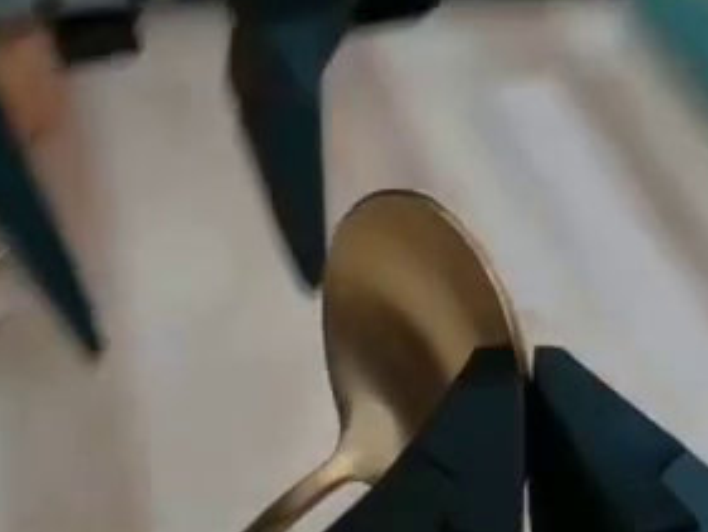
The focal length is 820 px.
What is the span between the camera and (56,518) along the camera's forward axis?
0.978 ft

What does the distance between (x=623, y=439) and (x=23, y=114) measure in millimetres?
402

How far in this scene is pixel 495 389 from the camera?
8.9 cm

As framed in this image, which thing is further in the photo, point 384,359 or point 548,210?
point 548,210

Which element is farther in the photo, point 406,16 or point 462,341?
point 406,16

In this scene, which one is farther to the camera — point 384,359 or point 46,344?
point 46,344

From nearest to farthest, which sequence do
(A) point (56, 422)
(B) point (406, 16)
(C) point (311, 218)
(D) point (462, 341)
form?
(D) point (462, 341) → (C) point (311, 218) → (B) point (406, 16) → (A) point (56, 422)

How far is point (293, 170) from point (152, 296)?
209mm

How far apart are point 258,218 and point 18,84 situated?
0.129m

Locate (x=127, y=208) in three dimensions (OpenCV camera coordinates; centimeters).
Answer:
(-10.6, -2.8, 40.4)

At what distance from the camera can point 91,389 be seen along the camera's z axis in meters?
0.334

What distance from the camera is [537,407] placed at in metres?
0.087

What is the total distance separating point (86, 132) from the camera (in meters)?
0.440

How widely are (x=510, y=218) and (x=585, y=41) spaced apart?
198 mm

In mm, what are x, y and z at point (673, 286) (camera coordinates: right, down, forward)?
(159, 10, 392)

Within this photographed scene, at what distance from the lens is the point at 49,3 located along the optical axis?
0.609 ft

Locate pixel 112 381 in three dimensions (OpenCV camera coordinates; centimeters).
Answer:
(-9.4, 4.5, 33.7)

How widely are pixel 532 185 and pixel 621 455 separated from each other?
379 mm

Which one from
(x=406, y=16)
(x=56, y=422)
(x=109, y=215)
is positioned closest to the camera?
(x=406, y=16)

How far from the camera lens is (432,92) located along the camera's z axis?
48.8 cm

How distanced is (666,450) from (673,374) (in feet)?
1.006

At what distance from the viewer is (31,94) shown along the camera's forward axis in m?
0.419

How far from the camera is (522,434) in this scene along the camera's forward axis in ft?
0.257
